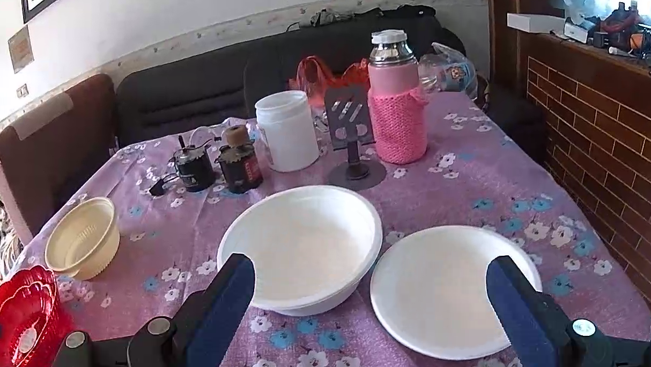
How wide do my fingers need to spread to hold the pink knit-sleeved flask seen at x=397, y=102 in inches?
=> 2.9in
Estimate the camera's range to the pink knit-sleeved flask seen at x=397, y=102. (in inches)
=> 17.0in
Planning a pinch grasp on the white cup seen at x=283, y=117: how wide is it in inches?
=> 3.0in
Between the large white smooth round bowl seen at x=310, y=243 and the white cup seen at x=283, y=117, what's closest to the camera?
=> The large white smooth round bowl
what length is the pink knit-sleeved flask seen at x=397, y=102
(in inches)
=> 7.4in
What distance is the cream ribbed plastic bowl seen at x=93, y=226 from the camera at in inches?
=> 14.4in
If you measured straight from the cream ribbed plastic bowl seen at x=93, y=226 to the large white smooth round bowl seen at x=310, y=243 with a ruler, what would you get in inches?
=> 14.3in
